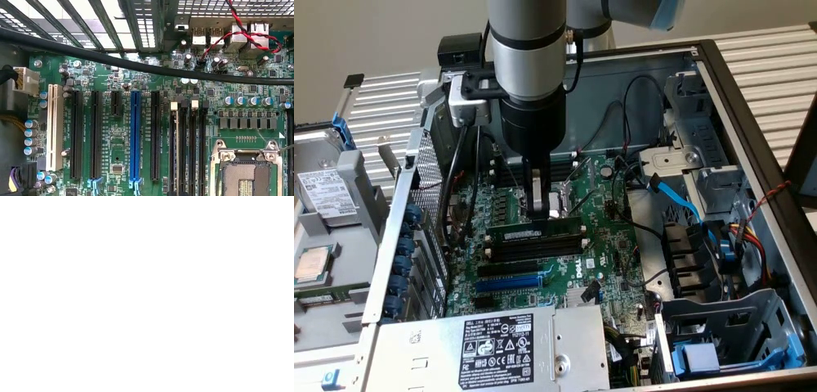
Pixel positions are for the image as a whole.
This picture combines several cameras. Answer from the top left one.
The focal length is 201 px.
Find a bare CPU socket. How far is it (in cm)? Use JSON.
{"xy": [246, 187], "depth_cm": 20.8}
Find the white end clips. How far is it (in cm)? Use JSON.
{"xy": [174, 105], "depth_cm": 19.1}
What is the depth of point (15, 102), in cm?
20.0
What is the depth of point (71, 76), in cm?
21.1
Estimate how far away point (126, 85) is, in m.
0.208
